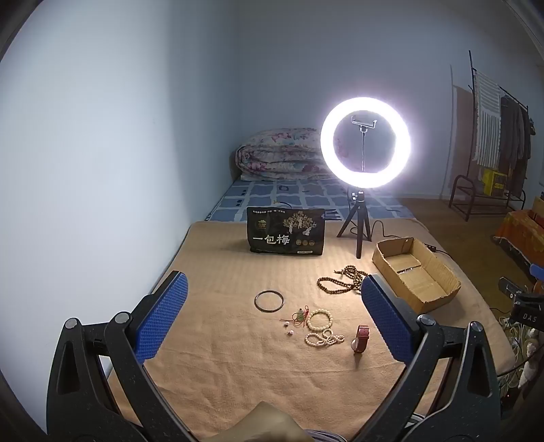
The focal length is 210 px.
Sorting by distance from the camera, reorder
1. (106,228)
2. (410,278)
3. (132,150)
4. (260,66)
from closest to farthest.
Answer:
(106,228), (132,150), (410,278), (260,66)

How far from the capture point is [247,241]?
716mm

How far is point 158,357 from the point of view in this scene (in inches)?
12.36

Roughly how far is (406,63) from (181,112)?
1.97m

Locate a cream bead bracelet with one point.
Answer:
[320,319]

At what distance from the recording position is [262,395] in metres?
0.27

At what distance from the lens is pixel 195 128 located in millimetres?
790

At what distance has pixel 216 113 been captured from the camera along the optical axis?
1.01m

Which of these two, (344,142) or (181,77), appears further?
(181,77)

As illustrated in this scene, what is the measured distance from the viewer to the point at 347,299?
463 mm

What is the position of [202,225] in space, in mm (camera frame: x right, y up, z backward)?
(-275, -43, -796)

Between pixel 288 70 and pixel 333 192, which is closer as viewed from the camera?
pixel 333 192

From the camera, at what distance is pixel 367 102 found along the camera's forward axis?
0.46m

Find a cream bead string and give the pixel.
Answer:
(325, 339)

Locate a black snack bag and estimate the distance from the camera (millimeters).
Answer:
(286, 231), 627 millimeters

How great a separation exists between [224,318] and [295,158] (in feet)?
3.60

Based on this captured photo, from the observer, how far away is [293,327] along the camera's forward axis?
404 millimetres

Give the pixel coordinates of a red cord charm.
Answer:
(298, 317)

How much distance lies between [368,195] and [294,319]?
91.7 centimetres

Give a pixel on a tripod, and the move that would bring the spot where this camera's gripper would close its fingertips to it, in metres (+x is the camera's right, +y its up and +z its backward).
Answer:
[359,218], offset (0.270, 0.024, -0.481)

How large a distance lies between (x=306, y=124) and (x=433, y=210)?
57.17 inches

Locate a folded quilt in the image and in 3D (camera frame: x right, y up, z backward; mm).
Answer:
[282,155], at (65, 382, -1304)

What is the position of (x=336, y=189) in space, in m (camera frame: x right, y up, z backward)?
(0.376, 0.148, -1.197)
